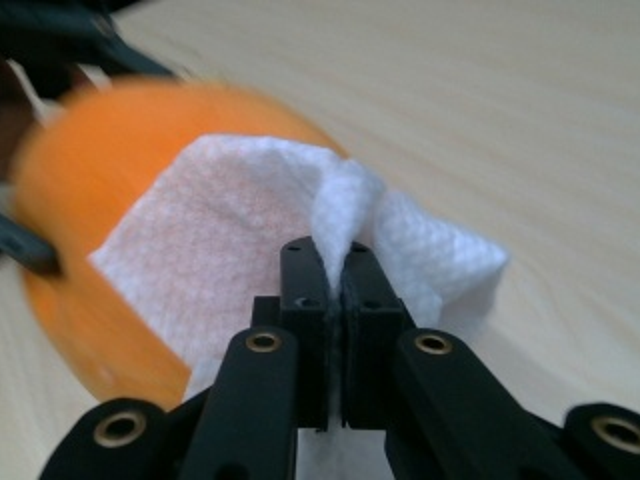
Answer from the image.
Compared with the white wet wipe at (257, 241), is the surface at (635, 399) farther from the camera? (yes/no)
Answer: Yes
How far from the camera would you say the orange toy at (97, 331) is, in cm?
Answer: 11.7 centimeters
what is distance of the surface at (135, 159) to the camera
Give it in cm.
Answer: 12.4 centimeters
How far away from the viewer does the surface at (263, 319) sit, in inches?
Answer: 3.2 inches
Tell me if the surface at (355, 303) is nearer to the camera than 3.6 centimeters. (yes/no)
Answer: No
